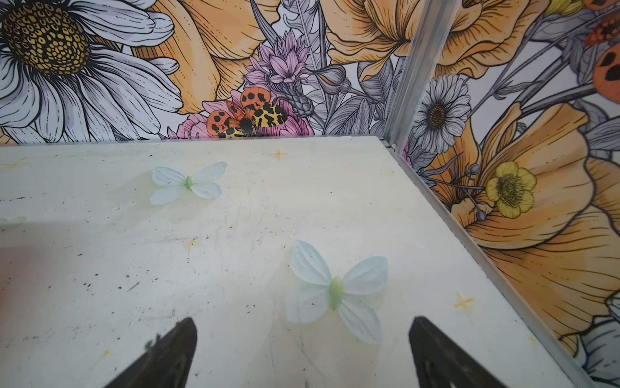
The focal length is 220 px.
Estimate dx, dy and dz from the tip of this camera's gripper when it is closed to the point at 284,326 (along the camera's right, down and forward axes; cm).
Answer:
(-1.7, 4.9, 9.2)

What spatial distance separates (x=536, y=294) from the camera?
0.256 m

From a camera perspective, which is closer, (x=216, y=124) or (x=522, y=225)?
(x=522, y=225)

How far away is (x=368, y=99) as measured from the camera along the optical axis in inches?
17.47

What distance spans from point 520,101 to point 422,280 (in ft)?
0.775

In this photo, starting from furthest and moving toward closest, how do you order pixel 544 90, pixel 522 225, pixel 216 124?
1. pixel 216 124
2. pixel 522 225
3. pixel 544 90

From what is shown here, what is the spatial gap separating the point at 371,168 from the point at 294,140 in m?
0.145

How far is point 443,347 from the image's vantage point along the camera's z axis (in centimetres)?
7.3

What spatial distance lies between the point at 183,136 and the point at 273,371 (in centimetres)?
40.8

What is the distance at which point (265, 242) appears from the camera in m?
0.243

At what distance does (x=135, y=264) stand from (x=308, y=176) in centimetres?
22.8

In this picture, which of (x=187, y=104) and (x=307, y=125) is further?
(x=307, y=125)

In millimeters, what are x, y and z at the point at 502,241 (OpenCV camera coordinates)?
(265, 49, 291)

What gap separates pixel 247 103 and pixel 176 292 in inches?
12.84

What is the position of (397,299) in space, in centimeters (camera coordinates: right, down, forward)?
(8.9, 8.7, 20.8)

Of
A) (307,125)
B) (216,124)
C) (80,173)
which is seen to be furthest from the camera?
(307,125)

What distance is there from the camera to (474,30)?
1.004 ft

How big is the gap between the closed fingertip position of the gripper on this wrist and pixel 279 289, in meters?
0.120

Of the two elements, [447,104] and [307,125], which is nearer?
[447,104]

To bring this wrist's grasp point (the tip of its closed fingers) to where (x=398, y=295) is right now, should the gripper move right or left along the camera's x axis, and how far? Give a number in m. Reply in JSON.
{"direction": "right", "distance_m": 0.093}

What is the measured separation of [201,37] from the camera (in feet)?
1.096

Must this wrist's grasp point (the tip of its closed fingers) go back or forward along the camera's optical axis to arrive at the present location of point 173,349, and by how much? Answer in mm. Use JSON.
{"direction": "back", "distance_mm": 19}

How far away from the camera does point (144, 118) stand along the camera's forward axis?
1.281 feet

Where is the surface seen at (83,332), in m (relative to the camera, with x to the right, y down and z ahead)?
(-0.177, 0.097, 0.173)

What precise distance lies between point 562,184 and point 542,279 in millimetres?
104

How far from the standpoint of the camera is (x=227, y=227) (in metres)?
0.255

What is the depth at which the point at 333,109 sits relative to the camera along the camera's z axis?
444mm
